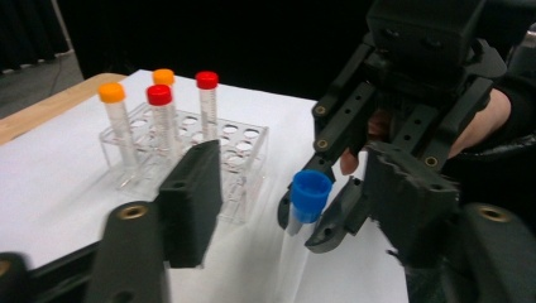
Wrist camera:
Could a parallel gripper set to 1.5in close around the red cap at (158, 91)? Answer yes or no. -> yes
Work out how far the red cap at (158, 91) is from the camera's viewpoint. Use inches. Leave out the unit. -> 9.1
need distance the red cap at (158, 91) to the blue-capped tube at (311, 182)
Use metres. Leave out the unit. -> 0.172
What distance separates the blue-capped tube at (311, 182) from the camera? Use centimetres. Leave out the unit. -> 11.9
